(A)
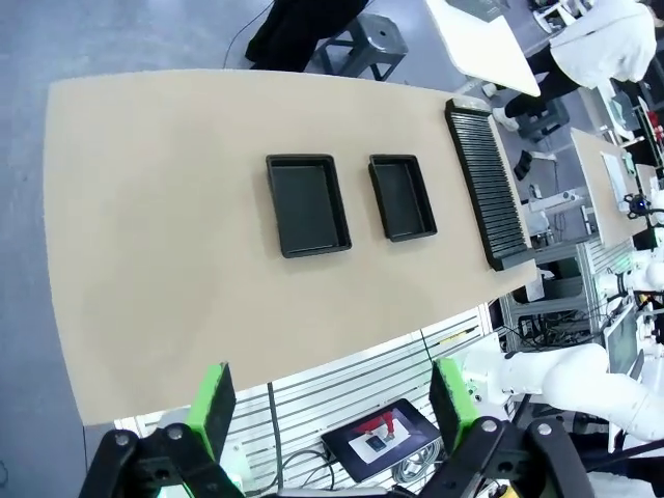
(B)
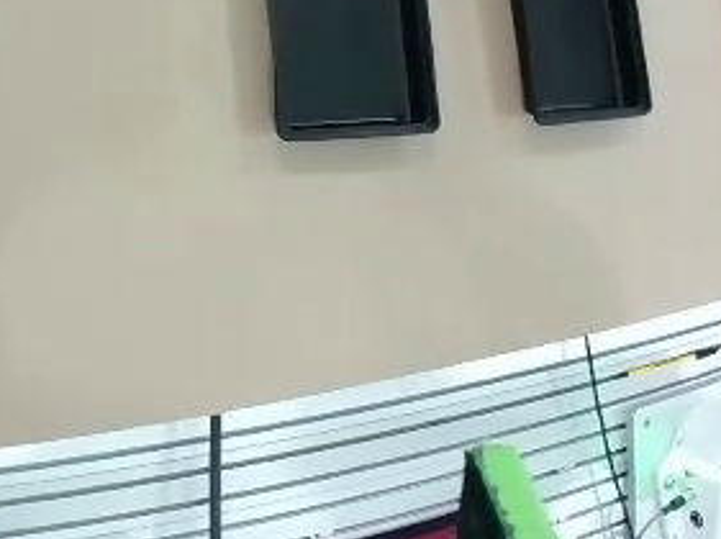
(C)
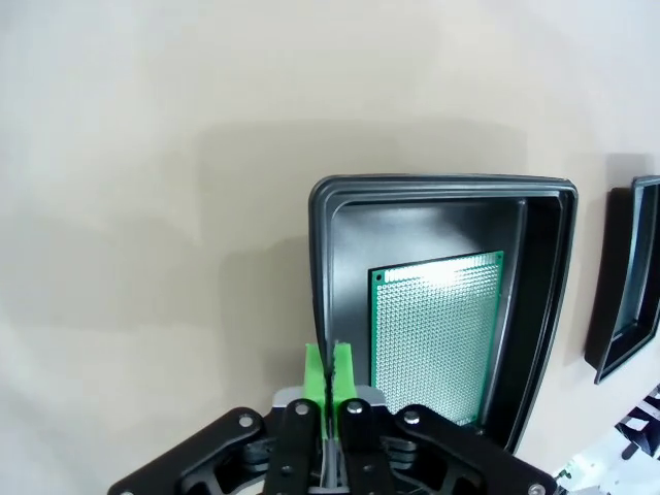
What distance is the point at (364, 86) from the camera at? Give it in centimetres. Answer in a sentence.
The point at (364, 86) appears at a camera distance of 16.6 cm.

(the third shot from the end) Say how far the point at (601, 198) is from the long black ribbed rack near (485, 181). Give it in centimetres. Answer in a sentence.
The 3D distance between the point at (601, 198) and the long black ribbed rack near (485, 181) comes to 107.0 cm.

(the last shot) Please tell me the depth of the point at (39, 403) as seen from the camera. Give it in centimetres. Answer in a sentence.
In camera coordinates, the point at (39, 403) has a depth of 15.4 cm.

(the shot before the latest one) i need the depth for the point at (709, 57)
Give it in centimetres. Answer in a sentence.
Relative to the camera, the point at (709, 57) sits at a depth of 90.8 cm.

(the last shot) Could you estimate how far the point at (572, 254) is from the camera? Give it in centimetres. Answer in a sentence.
The image puts the point at (572, 254) at a depth of 24.6 cm.

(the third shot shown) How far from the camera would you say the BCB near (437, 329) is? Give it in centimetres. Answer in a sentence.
The image puts the BCB near (437, 329) at a depth of 17.2 cm.

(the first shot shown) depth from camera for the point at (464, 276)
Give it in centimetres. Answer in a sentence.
The point at (464, 276) lies at roughly 87.5 cm from the camera.

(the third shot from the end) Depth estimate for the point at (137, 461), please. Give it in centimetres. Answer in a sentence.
The point at (137, 461) lies at roughly 8.8 cm from the camera.

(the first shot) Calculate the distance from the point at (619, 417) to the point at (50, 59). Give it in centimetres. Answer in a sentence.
Going straight from the point at (619, 417) to the point at (50, 59) covers 233.2 cm.

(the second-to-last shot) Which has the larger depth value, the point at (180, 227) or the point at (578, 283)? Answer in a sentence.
Between the point at (180, 227) and the point at (578, 283), the more distant from the lens is the point at (578, 283).

